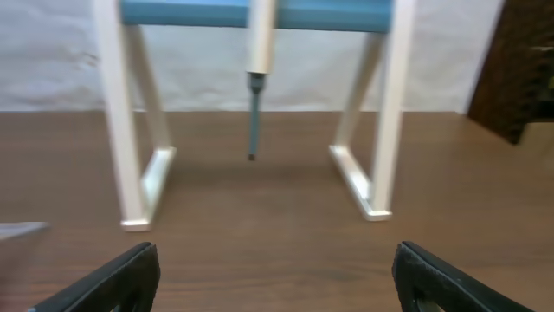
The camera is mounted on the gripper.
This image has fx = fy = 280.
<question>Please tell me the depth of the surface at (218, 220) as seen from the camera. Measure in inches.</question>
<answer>13.2</answer>
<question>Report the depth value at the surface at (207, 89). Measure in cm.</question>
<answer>58.6</answer>
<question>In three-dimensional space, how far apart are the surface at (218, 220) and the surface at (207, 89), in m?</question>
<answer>0.339</answer>
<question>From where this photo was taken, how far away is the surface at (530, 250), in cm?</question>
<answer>31.4</answer>
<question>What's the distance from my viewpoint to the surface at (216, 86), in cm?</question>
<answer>58.5</answer>
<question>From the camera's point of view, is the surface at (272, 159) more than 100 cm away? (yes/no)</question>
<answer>no</answer>
